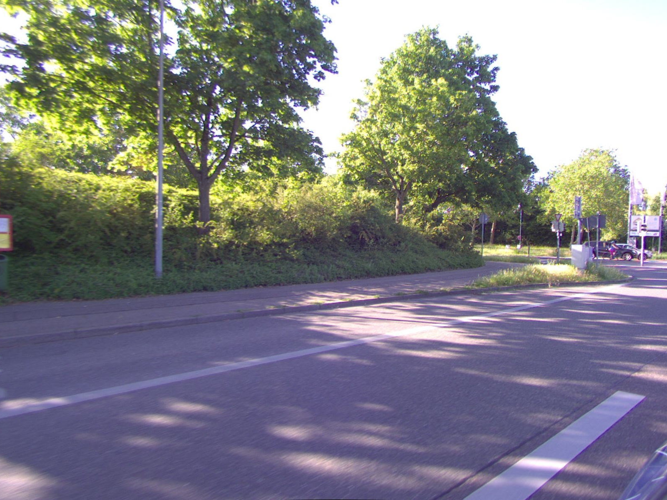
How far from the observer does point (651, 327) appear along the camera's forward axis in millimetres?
7671

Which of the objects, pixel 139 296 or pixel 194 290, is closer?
pixel 139 296

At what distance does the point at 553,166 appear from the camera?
244ft

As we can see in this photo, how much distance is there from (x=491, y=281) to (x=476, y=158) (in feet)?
37.4

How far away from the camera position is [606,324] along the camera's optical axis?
7981 millimetres

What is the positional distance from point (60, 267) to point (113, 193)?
2946 mm

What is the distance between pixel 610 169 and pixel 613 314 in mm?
57768

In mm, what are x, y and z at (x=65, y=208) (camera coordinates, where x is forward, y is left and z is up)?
(10136, 6537, 980)

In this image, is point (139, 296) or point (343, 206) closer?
point (139, 296)

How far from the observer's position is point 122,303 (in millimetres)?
9037

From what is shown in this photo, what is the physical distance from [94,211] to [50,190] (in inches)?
63.0

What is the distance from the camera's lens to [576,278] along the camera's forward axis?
16.2 metres

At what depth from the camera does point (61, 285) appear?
375 inches

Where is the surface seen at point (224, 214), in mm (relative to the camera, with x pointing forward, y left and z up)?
(13101, 3442, 1066)

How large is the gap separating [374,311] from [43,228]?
8.41m

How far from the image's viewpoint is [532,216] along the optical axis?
257 feet

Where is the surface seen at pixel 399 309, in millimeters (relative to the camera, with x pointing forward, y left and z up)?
(9756, -1553, -1358)

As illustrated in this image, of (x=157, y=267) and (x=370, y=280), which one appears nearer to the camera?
(x=157, y=267)

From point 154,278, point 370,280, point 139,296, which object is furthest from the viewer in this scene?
point 370,280

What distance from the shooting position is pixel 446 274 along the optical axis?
16655 millimetres

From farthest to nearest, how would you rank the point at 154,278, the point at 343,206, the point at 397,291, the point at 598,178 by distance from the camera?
1. the point at 598,178
2. the point at 343,206
3. the point at 397,291
4. the point at 154,278

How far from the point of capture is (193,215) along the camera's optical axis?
15566 millimetres

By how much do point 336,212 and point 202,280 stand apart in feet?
22.4
